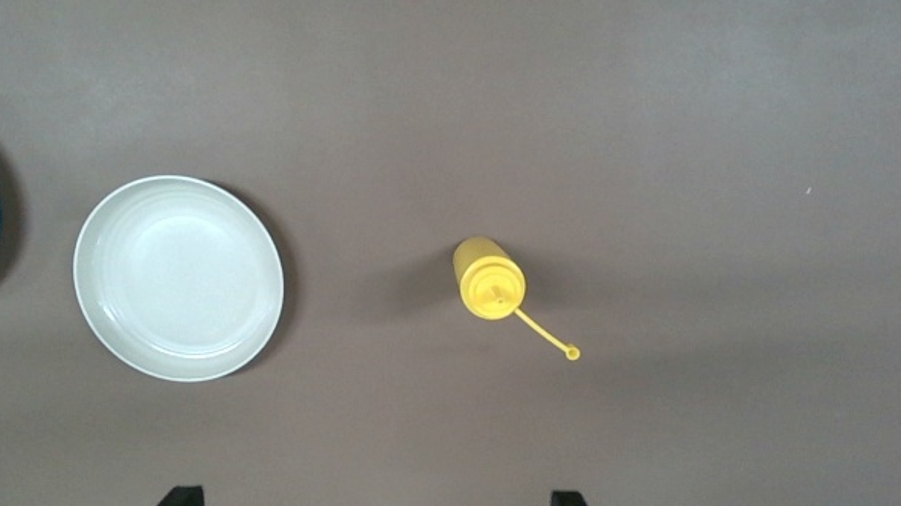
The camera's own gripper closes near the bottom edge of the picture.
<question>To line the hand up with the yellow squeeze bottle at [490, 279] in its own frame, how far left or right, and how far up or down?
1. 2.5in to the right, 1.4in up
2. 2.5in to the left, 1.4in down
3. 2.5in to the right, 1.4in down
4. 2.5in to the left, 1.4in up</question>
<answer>1. 2.5in to the right, 1.4in up</answer>
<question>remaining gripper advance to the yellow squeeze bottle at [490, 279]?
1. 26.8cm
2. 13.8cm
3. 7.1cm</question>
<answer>1. 26.8cm</answer>
